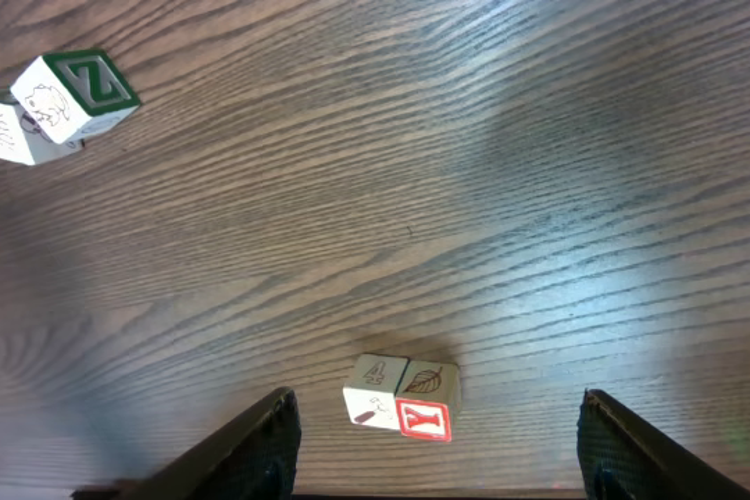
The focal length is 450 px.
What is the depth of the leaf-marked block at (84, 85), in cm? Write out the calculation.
True size ≈ 4.2 cm
Opposite edges: (37, 121), (112, 64)
Size in the image = √((112 − 37)² + (121 − 64)²) = 94 px
Distance from the camera = focal length × true size ÷ size in the image = 450 × 4.2 ÷ 94 = 20.1 cm
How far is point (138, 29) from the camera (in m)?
0.206
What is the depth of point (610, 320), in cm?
22.0
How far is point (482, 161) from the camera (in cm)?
19.7
